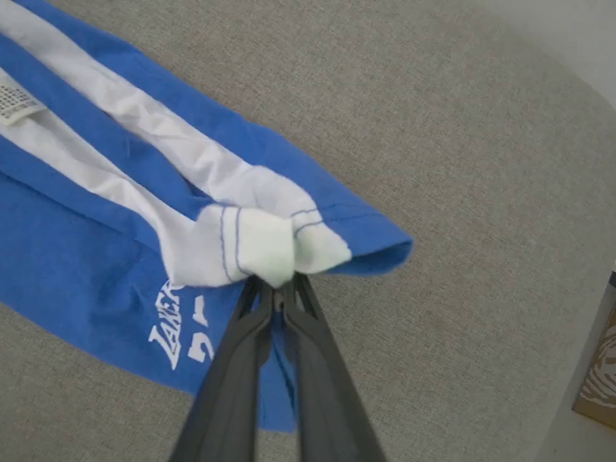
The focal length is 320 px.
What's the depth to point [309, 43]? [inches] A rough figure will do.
9 in
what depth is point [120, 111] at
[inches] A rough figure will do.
7 in
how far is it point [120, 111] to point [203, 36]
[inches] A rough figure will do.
3 in
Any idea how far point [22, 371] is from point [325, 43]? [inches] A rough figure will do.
11 in
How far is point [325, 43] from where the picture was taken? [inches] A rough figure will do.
9 in
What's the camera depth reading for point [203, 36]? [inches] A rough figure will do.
8 in
